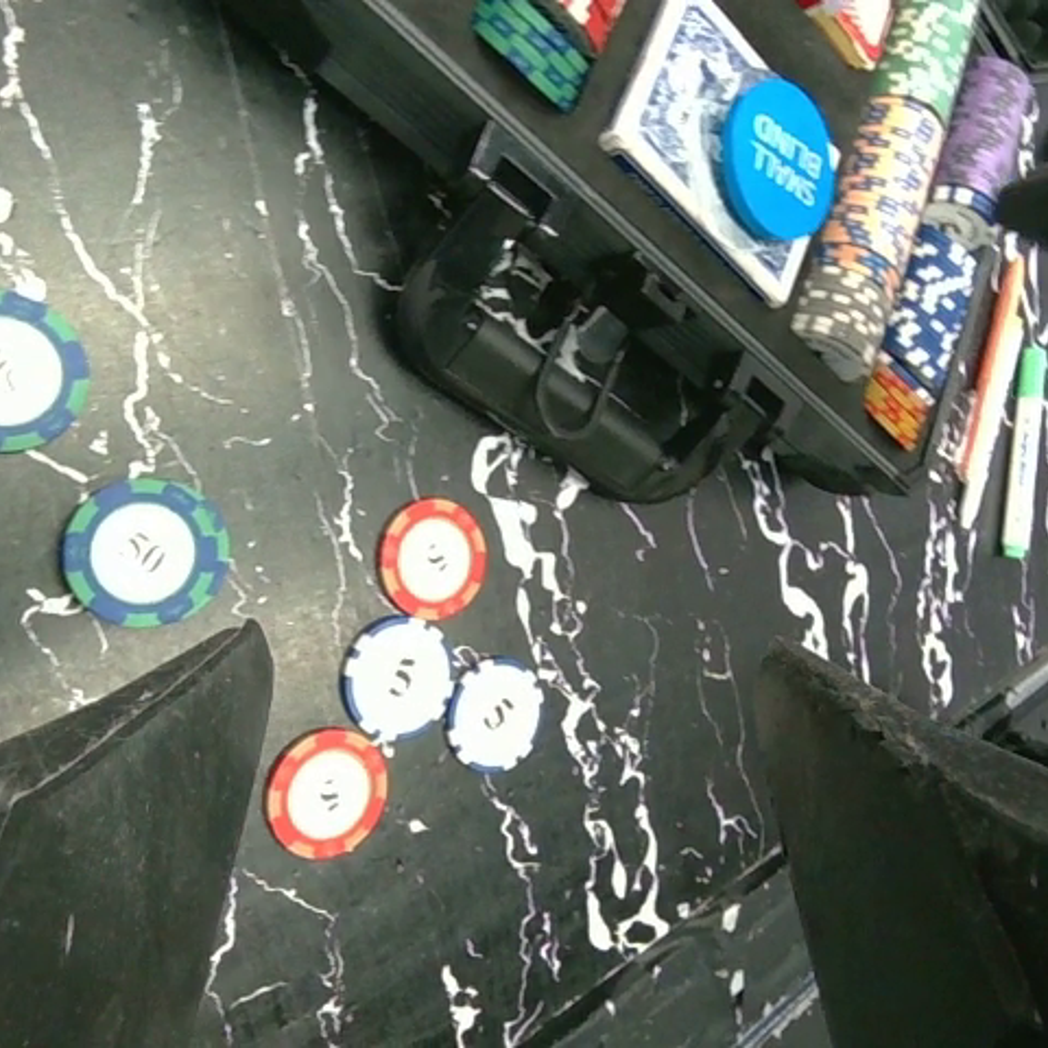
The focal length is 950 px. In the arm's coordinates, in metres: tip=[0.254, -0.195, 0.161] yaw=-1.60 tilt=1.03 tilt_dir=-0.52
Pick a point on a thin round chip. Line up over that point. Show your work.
Thin round chip: at (147, 533)
Going straight down, the gripper lands at: (197, 590)
Offset right in the image ≈ -0.013 m
Offset up in the image ≈ 0.017 m
Image right, in the arm's axes = (cos(yaw), sin(yaw)) = (cos(-1.60), sin(-1.60)) = (-0.029, -1.000)
Image up, in the arm's axes = (-sin(yaw), cos(yaw)) = (1.000, -0.029)
Move = offset right × image right + offset up × image up = -0.013 × (-0.029, -1.000) + 0.017 × (1.000, -0.029) = (0.017, 0.013) m
Target = tip + move = (0.254, -0.195) + (0.017, 0.013) = (0.271, -0.182) m
Length of the move = √(0.017² + 0.013²) = 0.021 m
Already lined up (within 0.02 m)? 0.021 ≥ 0.02, so no
